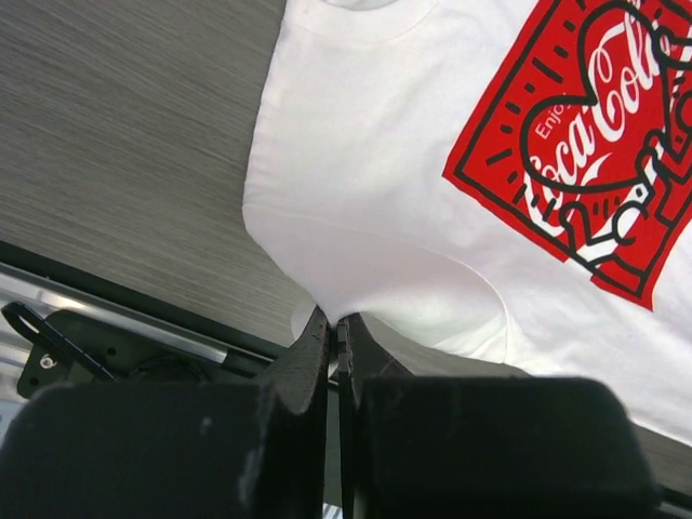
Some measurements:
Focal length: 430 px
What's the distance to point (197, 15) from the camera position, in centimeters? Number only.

29.3

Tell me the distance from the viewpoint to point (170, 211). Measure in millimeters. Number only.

313

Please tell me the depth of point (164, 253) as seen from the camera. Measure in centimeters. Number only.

31.8

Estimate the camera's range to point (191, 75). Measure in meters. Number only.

0.299

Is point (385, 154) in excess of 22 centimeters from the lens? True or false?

true

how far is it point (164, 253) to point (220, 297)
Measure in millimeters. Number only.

53

